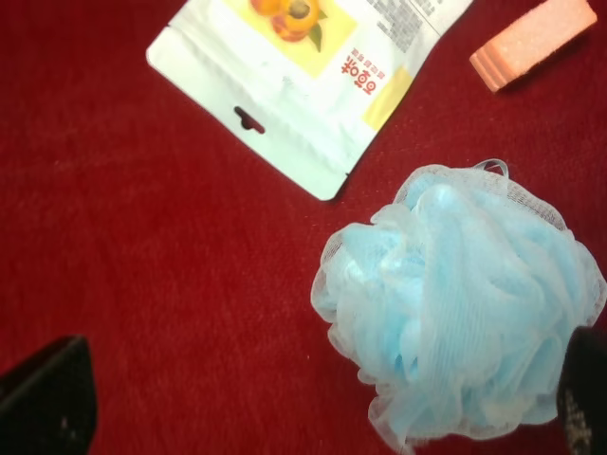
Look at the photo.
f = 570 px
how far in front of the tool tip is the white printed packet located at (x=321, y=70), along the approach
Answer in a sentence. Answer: For the fingertips to be even with the white printed packet located at (x=321, y=70), the arm must advance 0.254 meters.
